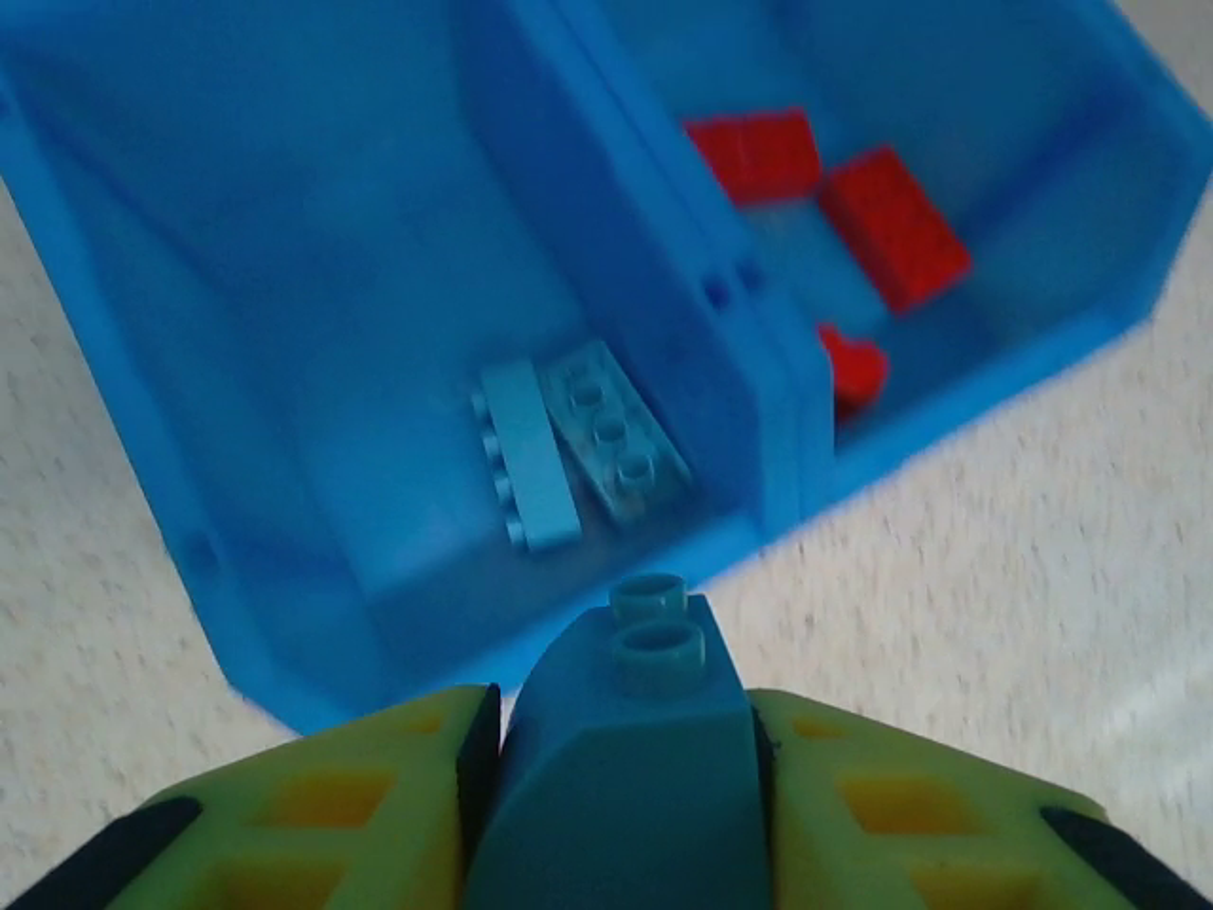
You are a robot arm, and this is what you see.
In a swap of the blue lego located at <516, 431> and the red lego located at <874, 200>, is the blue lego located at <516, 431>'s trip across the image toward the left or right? right
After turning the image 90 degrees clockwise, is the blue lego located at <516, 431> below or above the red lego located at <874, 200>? above
